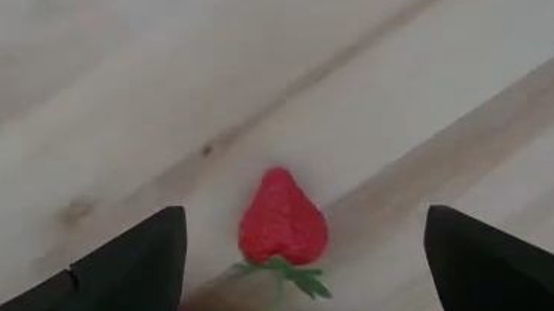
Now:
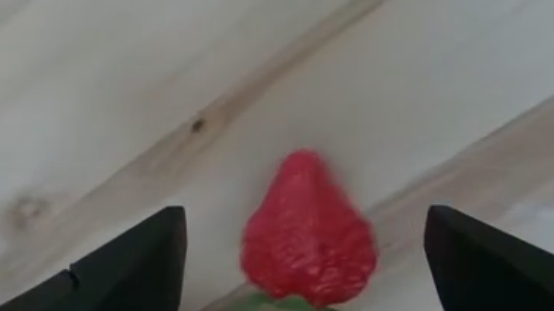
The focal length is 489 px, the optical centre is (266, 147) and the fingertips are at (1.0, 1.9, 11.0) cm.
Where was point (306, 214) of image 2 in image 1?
[282, 208]
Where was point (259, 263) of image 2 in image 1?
[251, 240]
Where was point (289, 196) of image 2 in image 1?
[270, 196]
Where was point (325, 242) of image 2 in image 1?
[295, 226]
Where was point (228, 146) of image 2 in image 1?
[226, 164]
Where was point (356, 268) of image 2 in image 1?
[315, 241]
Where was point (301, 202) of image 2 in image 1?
[278, 200]
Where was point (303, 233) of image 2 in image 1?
[280, 220]
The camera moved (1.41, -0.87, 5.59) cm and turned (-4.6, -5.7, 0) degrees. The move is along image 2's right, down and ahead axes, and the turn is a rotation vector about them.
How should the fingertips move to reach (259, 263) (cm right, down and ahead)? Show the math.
In image 1: (251, 240)
Lens distortion: small
With the camera's turn undone = (251, 240) rotated by (4.6, 5.7, 0) degrees = (300, 200)
Parallax in y = 200 - 263 = -63 px
Pixels from centre = 200 - 147 = 53 px
Depth = (focal length × move down - pixels from centre × move ahead) / parallax = (489 × (-0.87) - 53 × 5.59) / (-63) = (-425.43 - 296.27) / (-63) = -721.7 / (-63) = 11.5 cm
Right of the camera = (x - centre x) × depth / focal length = (259 - 266) × 11.5 / 489 = -0.2 cm
Down from the camera = (y - centre y) × depth / focal length = (263 - 147) × 11.5 / 489 = 2.7 cm
Offset = (right, down, depth) - fingertips = (-0.2, 2.7, 11.5) - (1.0, 1.9, 11.0) = (-1.2, 0.8, 0.5) cm
Between the fingers? yes
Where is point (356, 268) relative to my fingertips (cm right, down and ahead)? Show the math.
In image 1: (315, 241)
Lens distortion: small
With the camera's turn undone = (315, 241) rotated by (4.6, 5.7, 0) degrees = (364, 202)
Parallax in y = 202 - 268 = -66 px
Pixels from centre = 202 - 147 = 55 px
Depth = (focal length × move down - pixels from centre × move ahead) / parallax = (489 × (-0.87) - 55 × 5.59) / (-66) = (-425.43 - 307.45) / (-66) = -732.88 / (-66) = 11.1 cm
Right of the camera = (x - centre x) × depth / focal length = (356 - 266) × 11.1 / 489 = 2.0 cm
Down from the camera = (y - centre y) × depth / focal length = (268 - 147) × 11.1 / 489 = 2.7 cm
Offset = (right, down, depth) - fingertips = (2.0, 2.7, 11.1) - (1.0, 1.9, 11.0) = (1.0, 0.8, 0.1) cm
Between the fingers? yes
